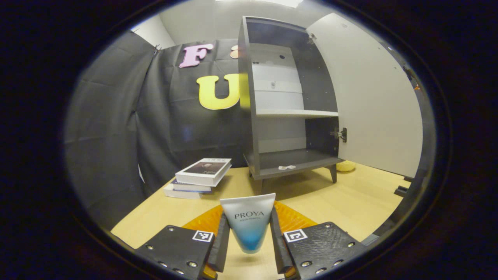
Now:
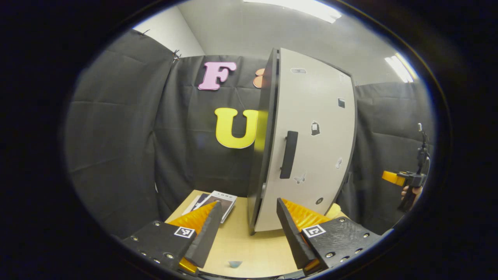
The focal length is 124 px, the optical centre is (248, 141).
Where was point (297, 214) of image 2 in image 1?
on the gripper
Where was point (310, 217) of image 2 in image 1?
on the gripper
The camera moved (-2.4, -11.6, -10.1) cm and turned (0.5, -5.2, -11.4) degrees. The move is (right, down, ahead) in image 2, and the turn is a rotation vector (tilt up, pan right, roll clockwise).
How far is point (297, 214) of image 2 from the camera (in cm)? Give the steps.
Match in image 1: it moves with the camera, so can't triangulate
Depth by eye: about 10.5 cm
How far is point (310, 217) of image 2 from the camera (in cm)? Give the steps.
Match in image 1: it moves with the camera, so can't triangulate
Depth by eye: about 9.5 cm
